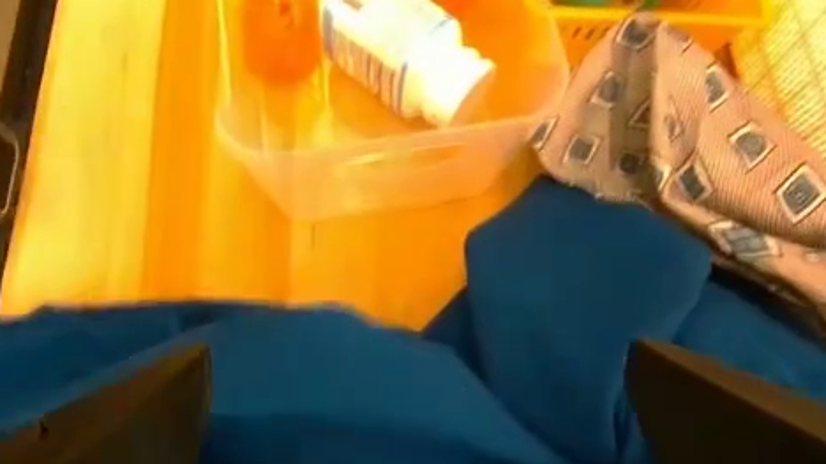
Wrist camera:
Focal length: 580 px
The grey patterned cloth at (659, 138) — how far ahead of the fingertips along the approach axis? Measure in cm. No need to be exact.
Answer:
14
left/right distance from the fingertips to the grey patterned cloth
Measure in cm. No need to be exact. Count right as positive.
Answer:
10
